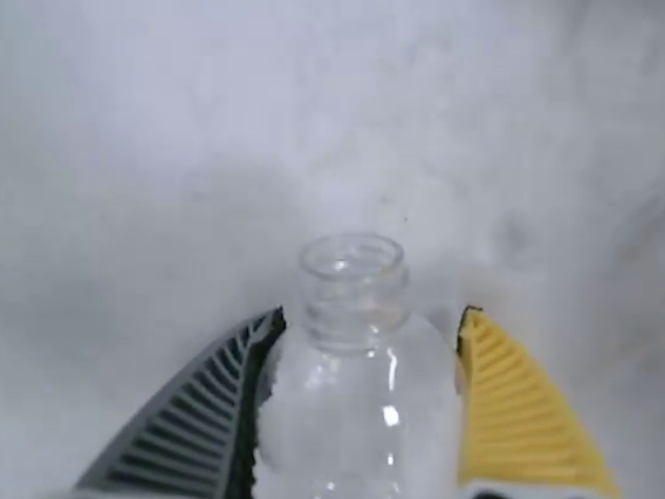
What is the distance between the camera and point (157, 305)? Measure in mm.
146 millimetres
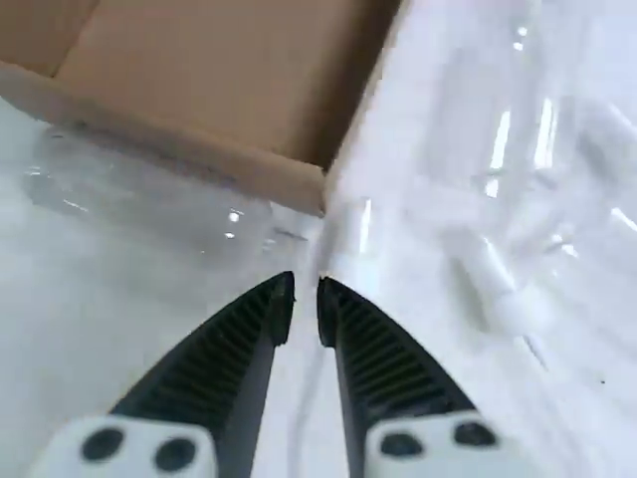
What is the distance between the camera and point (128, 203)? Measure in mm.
219 millimetres
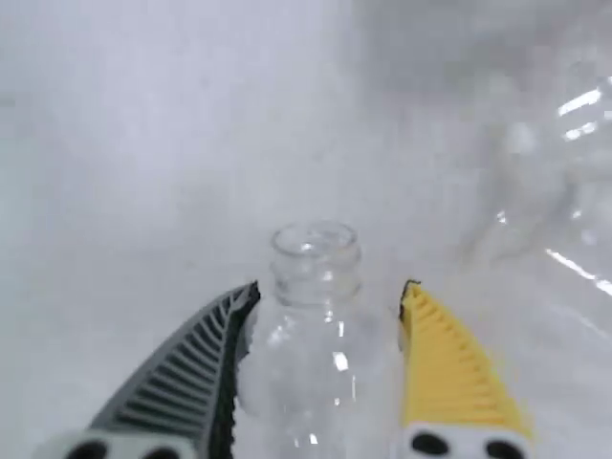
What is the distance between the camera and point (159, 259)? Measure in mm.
165 millimetres
